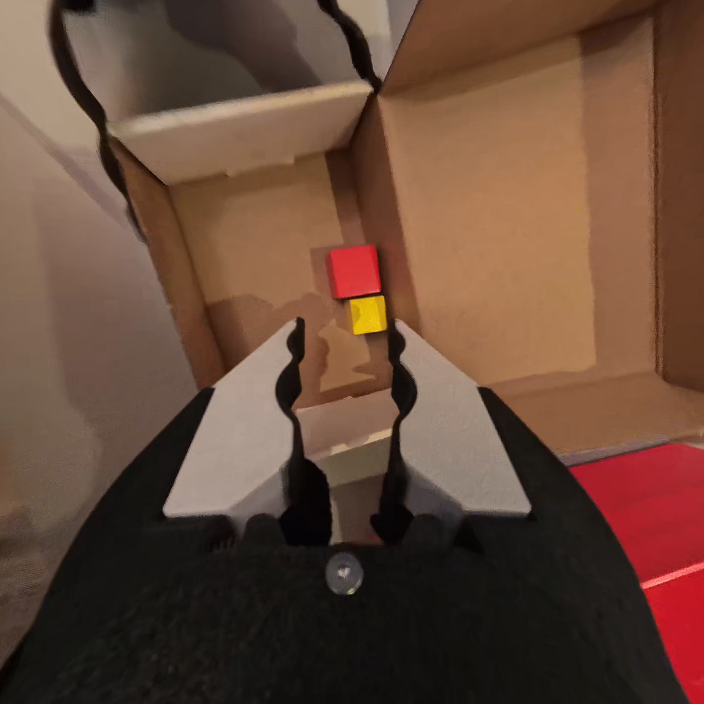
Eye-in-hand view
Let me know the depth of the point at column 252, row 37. Estimated at 6.4 inches.
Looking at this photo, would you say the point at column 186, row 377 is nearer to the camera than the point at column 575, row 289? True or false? False.
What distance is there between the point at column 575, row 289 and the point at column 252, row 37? Around 8.0 inches, point to point.
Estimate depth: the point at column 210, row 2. I'd estimate 6.2 inches.
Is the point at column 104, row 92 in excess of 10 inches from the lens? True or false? False.
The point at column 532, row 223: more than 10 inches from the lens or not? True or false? False.
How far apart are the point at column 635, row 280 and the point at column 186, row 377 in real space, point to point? About 9.2 inches, straight-line.
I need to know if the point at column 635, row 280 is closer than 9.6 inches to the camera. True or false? True.
